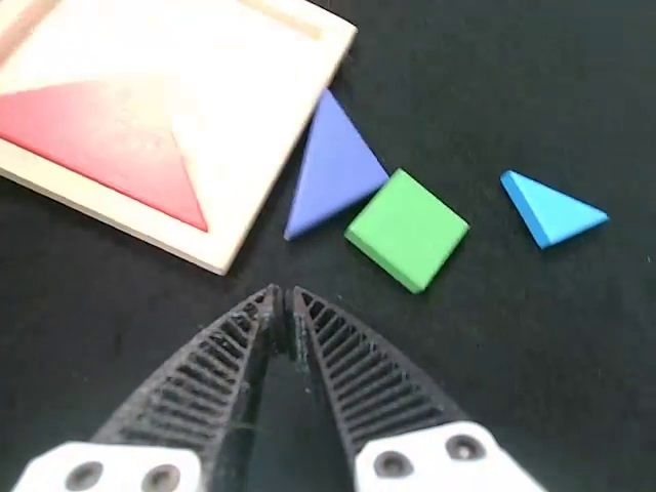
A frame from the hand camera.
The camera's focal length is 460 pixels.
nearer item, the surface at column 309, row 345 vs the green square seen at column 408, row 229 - the surface at column 309, row 345
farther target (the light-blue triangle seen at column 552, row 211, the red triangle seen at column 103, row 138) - the light-blue triangle
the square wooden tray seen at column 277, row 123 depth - 18.4 centimeters
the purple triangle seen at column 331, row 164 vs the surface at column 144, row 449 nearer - the surface at column 144, row 449
